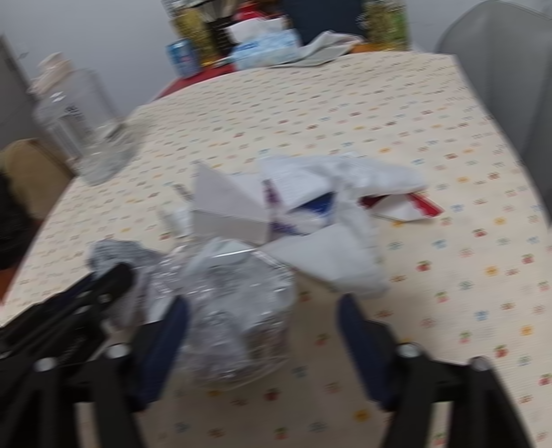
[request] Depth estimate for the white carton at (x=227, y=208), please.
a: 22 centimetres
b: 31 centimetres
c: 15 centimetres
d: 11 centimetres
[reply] c
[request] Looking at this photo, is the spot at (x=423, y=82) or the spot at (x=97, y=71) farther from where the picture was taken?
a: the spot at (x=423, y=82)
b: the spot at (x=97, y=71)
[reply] b
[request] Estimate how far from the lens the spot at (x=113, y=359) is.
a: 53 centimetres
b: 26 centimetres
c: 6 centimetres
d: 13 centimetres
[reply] c
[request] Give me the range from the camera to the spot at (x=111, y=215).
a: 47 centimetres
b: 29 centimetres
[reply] b
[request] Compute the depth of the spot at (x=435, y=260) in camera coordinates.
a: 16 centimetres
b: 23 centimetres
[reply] a
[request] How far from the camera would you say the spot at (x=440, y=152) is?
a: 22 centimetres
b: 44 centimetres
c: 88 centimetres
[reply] a
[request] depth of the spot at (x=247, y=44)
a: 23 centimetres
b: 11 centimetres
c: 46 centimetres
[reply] c
